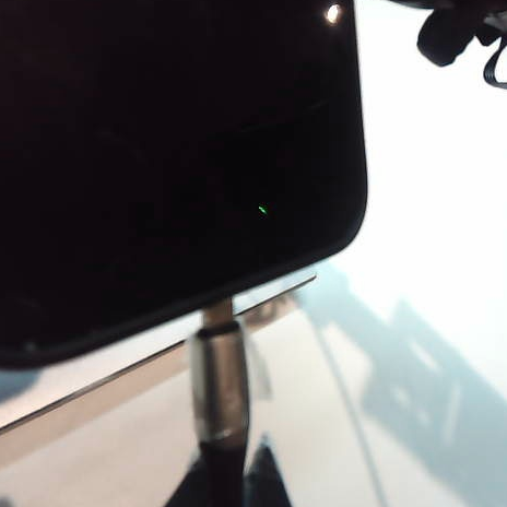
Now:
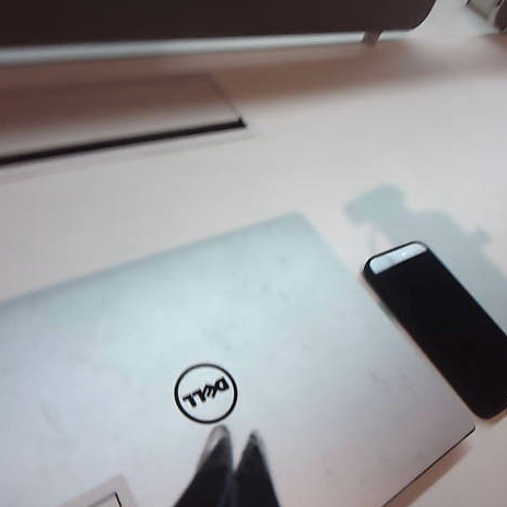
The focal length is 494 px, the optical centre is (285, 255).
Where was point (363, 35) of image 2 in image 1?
out of view
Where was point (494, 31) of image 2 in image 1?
out of view
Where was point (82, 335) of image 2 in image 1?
out of view
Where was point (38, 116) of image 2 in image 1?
out of view
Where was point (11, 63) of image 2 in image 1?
out of view
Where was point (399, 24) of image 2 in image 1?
out of view
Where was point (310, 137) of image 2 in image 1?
out of view
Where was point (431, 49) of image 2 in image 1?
out of view
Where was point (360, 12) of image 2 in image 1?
out of view
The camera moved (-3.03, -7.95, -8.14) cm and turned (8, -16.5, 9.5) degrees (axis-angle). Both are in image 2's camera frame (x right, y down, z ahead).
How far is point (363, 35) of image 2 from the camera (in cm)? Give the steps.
In image 1: out of view, so can't triangulate
Depth by eye: about 78.7 cm
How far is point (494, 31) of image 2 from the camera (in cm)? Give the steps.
In image 1: out of view, so can't triangulate
Depth by eye: about 99.0 cm
